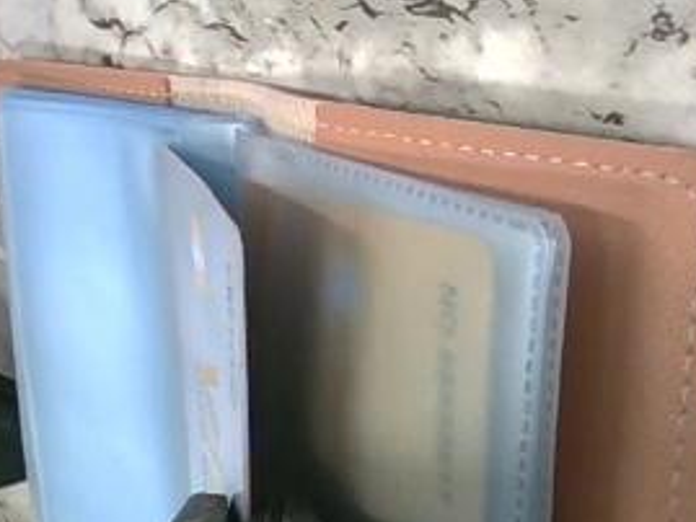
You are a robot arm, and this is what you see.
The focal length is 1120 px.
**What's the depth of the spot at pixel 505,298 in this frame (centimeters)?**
12.9

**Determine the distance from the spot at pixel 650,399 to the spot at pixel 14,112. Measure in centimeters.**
12.5

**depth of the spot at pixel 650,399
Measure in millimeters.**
122

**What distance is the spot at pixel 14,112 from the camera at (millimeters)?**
197

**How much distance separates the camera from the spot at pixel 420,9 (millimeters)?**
138

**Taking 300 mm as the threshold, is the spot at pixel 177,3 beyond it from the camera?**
No.

